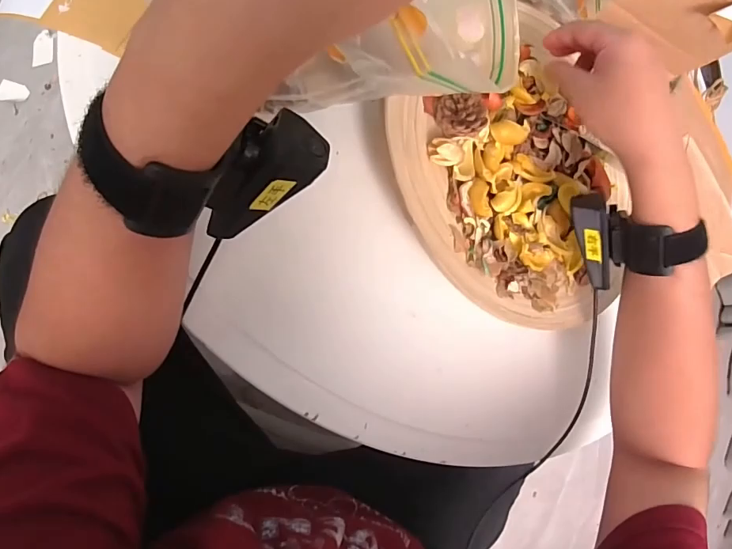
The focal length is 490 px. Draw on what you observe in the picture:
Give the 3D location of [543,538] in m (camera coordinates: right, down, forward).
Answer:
(0.483, 0.734, 1.144)

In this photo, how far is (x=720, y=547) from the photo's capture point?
178.9 centimetres

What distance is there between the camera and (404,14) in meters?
0.18

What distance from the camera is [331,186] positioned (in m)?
0.35

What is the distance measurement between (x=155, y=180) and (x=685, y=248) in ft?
0.99

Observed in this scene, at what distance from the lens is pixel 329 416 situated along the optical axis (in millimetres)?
326

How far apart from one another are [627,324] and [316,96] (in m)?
0.27

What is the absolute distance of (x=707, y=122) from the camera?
54.6cm

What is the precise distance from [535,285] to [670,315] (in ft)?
0.38

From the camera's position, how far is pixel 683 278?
0.28m

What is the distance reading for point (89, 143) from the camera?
157mm

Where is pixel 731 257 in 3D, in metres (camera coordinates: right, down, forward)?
(0.447, -0.029, 0.476)

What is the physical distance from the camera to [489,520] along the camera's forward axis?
0.57m

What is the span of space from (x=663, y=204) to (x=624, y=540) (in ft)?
0.76

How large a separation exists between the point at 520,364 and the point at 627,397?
102 mm

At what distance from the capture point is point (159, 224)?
0.18 metres

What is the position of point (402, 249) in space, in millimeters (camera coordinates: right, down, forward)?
(27, -19, 366)
